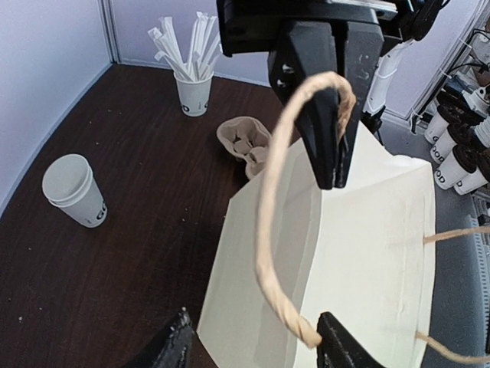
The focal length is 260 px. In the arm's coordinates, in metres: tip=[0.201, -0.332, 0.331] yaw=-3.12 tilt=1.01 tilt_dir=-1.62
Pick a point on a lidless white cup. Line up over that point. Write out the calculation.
Lidless white cup: at (70, 188)
Going straight down, the gripper lands at: (230, 336)
Error right in the image ≈ -0.272 m
Error up in the image ≈ 0.183 m
Image right, in the arm's axes = (cos(yaw), sin(yaw)) = (cos(-3.12), sin(-3.12)) = (-1.000, -0.022)
Image up, in the arm's axes = (-sin(yaw), cos(yaw)) = (0.022, -1.000)
Move = error right * image right + error up * image up = -0.272 * (-1.000, -0.022) + 0.183 * (0.022, -1.000) = (0.276, -0.177) m
Target = tip + move = (0.201, -0.332) + (0.276, -0.177) = (0.477, -0.509) m
Length of the move = sqrt(0.276^2 + (-0.177)^2) = 0.328 m
Already lined up (within 0.02 m)? 0.328 >= 0.02, so no
